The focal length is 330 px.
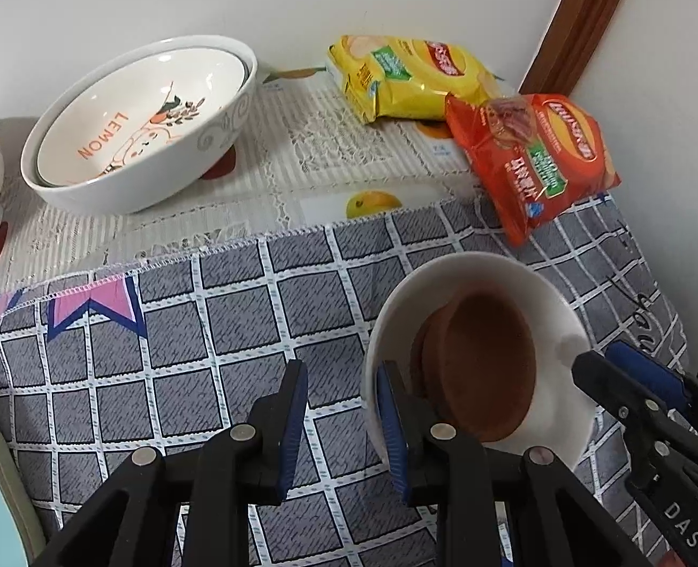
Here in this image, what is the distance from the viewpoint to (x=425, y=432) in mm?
78

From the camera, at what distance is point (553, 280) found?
0.210 meters

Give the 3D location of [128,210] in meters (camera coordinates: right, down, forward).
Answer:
(-0.143, -0.048, 0.175)

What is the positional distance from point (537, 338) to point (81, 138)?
1.220 ft

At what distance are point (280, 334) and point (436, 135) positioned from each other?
0.739ft

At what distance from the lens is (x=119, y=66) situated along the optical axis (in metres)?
0.200

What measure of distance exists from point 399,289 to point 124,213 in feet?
0.593

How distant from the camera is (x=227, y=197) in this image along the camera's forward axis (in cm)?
21.0

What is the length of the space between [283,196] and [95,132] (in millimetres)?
198

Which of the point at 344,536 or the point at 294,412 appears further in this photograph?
the point at 344,536

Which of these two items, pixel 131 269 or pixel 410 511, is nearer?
pixel 410 511

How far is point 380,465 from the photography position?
154 millimetres

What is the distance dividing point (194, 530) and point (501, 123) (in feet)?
0.876

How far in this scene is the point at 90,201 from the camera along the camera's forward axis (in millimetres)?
145

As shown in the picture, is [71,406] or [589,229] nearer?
[71,406]

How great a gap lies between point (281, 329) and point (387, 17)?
0.349 m

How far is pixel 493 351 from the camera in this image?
144 millimetres

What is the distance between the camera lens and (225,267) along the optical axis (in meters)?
0.184

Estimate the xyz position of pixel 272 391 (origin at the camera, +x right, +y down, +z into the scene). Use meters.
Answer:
(-0.040, 0.057, 0.164)

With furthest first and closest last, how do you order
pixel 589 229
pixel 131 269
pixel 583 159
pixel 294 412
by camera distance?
pixel 589 229
pixel 583 159
pixel 131 269
pixel 294 412

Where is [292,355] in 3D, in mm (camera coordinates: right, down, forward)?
(-30, 39, 172)

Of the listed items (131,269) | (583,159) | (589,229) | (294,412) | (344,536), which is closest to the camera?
(294,412)

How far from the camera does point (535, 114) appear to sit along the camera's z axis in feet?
0.689
